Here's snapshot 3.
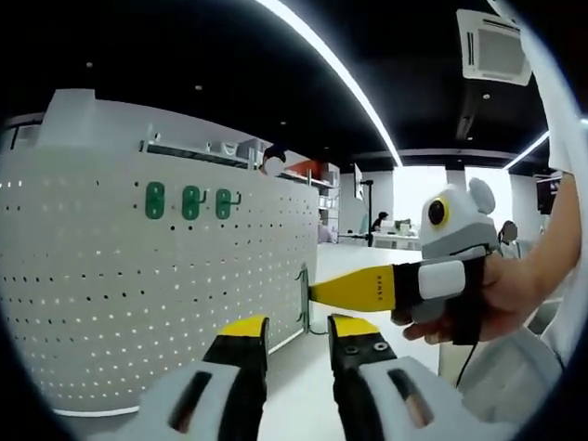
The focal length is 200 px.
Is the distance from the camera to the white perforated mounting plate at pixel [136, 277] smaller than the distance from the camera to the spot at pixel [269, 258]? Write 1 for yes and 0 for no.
1
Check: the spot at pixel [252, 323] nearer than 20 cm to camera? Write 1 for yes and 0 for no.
1
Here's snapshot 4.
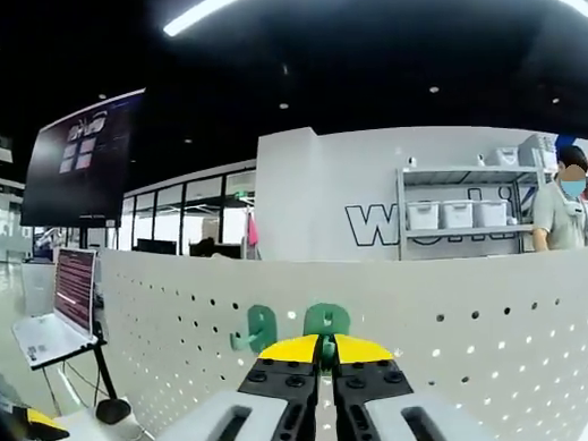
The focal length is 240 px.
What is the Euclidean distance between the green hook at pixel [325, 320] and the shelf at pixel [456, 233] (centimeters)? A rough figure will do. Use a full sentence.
The distance from the green hook at pixel [325, 320] to the shelf at pixel [456, 233] is 210 cm.
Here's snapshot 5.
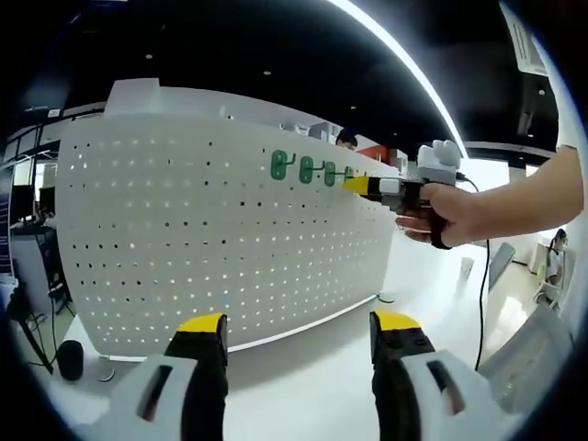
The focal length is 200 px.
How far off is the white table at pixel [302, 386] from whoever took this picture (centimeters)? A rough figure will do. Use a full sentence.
The camera sees the white table at pixel [302, 386] at a depth of 22 cm.
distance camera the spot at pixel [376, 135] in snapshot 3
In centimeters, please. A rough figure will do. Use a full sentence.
The range from the camera to the spot at pixel [376, 135] in snapshot 3 is 363 cm.
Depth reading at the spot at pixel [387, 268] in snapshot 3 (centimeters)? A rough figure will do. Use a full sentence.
Looking through the camera, the spot at pixel [387, 268] in snapshot 3 is about 10 cm away.
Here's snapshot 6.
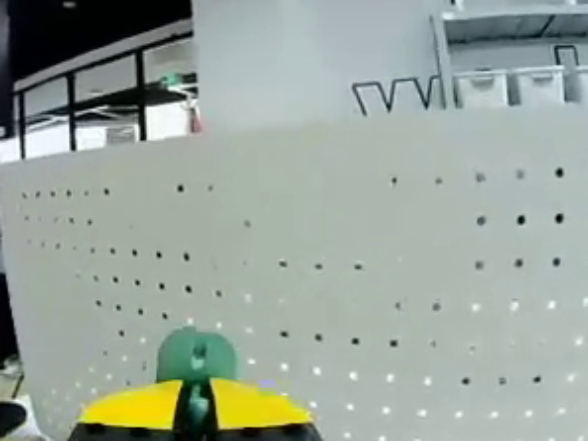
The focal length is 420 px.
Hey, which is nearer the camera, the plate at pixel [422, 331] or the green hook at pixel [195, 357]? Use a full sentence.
Of the plate at pixel [422, 331] and the green hook at pixel [195, 357], nearest the camera position is the green hook.
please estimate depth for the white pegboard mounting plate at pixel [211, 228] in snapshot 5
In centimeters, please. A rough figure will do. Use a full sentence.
The camera is separated from the white pegboard mounting plate at pixel [211, 228] in snapshot 5 by 24 cm.
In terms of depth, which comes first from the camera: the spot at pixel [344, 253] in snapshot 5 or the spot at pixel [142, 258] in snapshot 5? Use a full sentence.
Comparing the spot at pixel [344, 253] in snapshot 5 and the spot at pixel [142, 258] in snapshot 5, the smaller distance from the camera belongs to the spot at pixel [142, 258] in snapshot 5.
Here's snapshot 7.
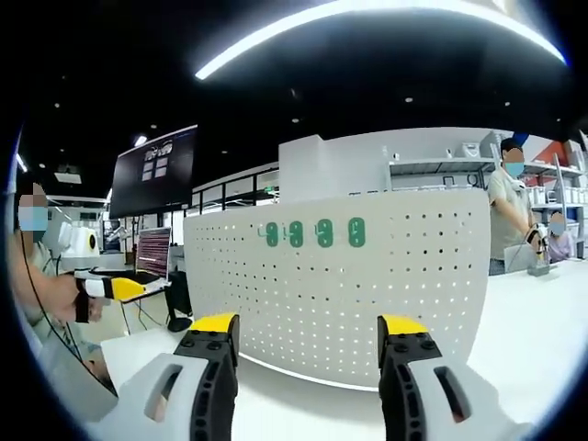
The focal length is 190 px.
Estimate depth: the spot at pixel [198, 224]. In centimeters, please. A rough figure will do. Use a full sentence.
The camera's distance to the spot at pixel [198, 224] comes out to 47 cm.
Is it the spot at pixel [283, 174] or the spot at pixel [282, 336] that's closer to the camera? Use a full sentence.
When the spot at pixel [283, 174] and the spot at pixel [282, 336] are compared by distance to the camera, the closer is the spot at pixel [282, 336].
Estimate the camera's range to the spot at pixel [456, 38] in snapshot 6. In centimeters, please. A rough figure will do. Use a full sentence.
The spot at pixel [456, 38] in snapshot 6 sits 219 cm from the camera.
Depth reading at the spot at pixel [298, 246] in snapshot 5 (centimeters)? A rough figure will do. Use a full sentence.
Relative to the camera, the spot at pixel [298, 246] in snapshot 5 sits at a depth of 32 cm.
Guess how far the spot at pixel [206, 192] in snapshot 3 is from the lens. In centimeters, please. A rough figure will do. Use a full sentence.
Judging by eye, the spot at pixel [206, 192] in snapshot 3 is 25 cm from the camera.
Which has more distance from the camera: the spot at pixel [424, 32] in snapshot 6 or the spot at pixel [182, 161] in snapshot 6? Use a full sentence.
Of the spot at pixel [182, 161] in snapshot 6 and the spot at pixel [424, 32] in snapshot 6, the more distant from the viewpoint is the spot at pixel [424, 32] in snapshot 6.
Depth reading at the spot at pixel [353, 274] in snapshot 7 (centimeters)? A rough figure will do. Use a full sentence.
The spot at pixel [353, 274] in snapshot 7 sits 29 cm from the camera.
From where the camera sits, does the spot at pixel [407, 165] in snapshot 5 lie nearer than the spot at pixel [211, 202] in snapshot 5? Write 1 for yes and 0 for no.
0
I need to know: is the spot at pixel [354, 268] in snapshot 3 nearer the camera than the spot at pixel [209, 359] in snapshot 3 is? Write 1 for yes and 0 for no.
0
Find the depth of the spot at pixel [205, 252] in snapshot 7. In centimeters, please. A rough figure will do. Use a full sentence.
The camera sees the spot at pixel [205, 252] in snapshot 7 at a depth of 45 cm.
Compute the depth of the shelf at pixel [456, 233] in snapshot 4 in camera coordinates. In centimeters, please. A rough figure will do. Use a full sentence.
From where the picture was taken, the shelf at pixel [456, 233] in snapshot 4 is about 171 cm away.
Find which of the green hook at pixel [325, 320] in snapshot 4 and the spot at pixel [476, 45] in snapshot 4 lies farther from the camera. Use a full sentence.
When the green hook at pixel [325, 320] in snapshot 4 and the spot at pixel [476, 45] in snapshot 4 are compared by camera distance, the farther is the spot at pixel [476, 45] in snapshot 4.
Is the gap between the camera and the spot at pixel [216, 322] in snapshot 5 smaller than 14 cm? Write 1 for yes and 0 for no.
1
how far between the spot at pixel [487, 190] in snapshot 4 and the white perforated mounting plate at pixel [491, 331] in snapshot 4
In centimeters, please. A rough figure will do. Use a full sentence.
As the crow flies, the spot at pixel [487, 190] in snapshot 4 to the white perforated mounting plate at pixel [491, 331] in snapshot 4 is 285 cm.
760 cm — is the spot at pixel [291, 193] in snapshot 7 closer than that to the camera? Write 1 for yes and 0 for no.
1
